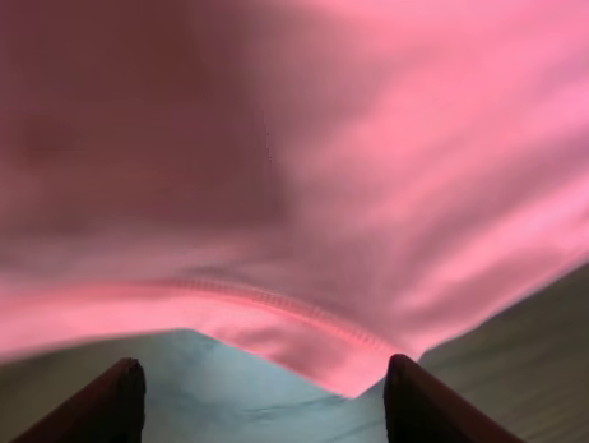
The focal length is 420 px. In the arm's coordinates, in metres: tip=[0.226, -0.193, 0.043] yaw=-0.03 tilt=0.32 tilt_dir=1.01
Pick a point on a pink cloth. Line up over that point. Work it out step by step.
Pink cloth: at (293, 176)
Spot straight below the gripper: (228, 300)
Offset right in the picture: about 0.022 m
Offset up in the picture: about 0.044 m
Picture right, in the arm's axes = (cos(yaw), sin(yaw)) = (cos(-0.03), sin(-0.03)) = (1.000, -0.030)
Picture up, in the arm's axes = (-sin(yaw), cos(yaw)) = (0.030, 1.000)
Move = offset right * picture right + offset up * picture up = 0.022 * (1.000, -0.030) + 0.044 * (0.030, 1.000) = (0.023, 0.043) m
New position = tip + move = (0.226, -0.193) + (0.023, 0.043) = (0.249, -0.150) m
Length of the move = sqrt(0.023^2 + 0.043^2) = 0.049 m
Already lined up (within 0.02 m)? 0.049 >= 0.02, so no
